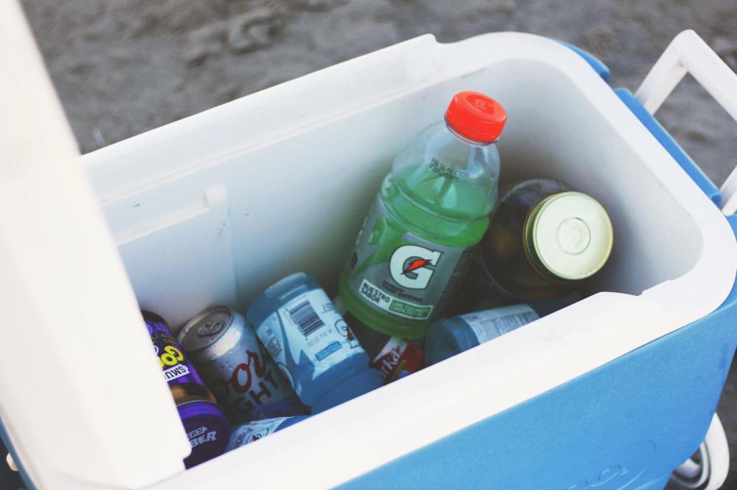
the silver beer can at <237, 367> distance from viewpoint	89.6cm
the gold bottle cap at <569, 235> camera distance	87.8cm
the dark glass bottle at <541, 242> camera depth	86.9cm
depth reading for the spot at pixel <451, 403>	71.6cm
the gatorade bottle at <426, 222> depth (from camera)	90.4cm
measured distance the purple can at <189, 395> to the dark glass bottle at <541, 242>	30.0cm
